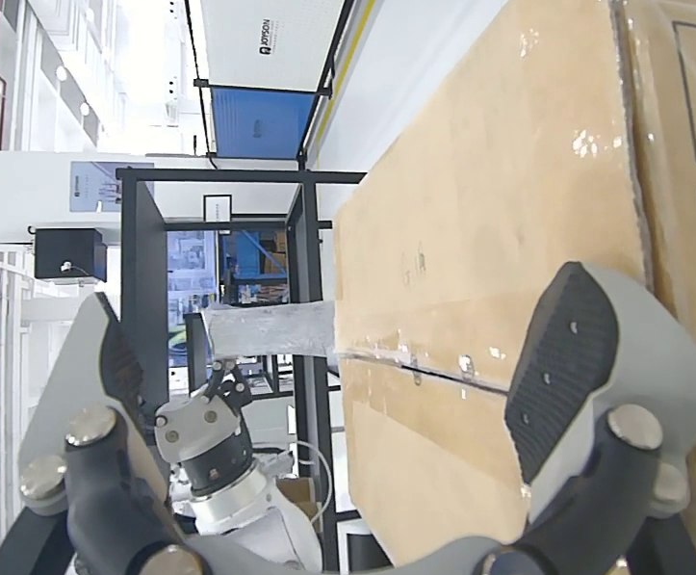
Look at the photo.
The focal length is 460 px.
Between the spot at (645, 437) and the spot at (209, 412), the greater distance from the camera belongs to the spot at (209, 412).
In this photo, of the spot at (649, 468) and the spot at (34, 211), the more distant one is the spot at (34, 211).
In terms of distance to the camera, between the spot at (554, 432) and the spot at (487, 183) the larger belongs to the spot at (487, 183).
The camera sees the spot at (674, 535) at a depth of 74 millimeters.
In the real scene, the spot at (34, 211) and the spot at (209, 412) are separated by 3644 millimeters, point to point.
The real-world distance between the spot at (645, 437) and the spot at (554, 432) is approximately 16 millimeters.
